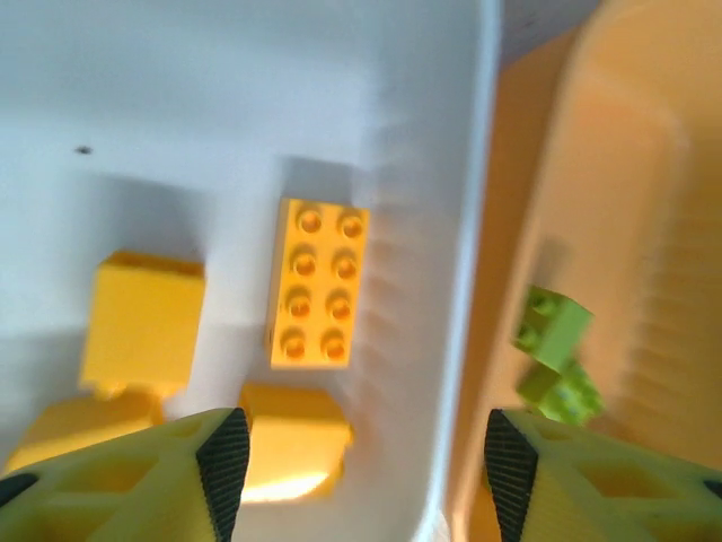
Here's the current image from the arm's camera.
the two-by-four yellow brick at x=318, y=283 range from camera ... 16.6 centimetres
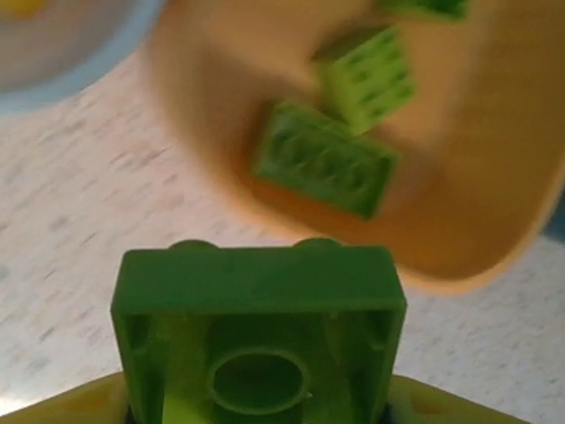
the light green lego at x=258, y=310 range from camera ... 6.7 centimetres
